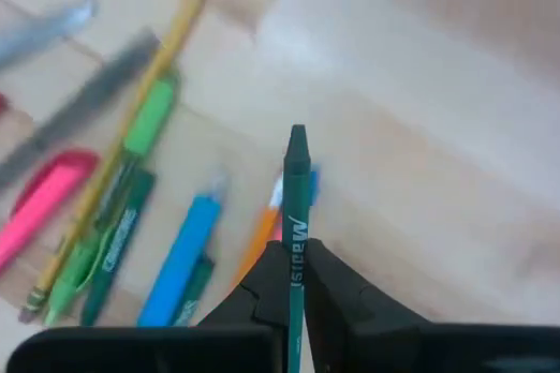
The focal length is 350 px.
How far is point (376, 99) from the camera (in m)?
0.16
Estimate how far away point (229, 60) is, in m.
0.16
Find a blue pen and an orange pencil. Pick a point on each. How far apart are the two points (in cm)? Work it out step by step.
Blue pen: at (157, 314), depth ≈ 16.3 cm
Orange pencil: at (269, 215), depth ≈ 16.1 cm
Gap in the image plane ≈ 7.0 cm
Depth gap = 16.3 - 16.1 = 0.2 cm
Total distance = √(gap in the image plane² + depth gap²) = √(7.0² + 0.2²) = 7.0 cm
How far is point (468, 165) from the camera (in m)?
0.16
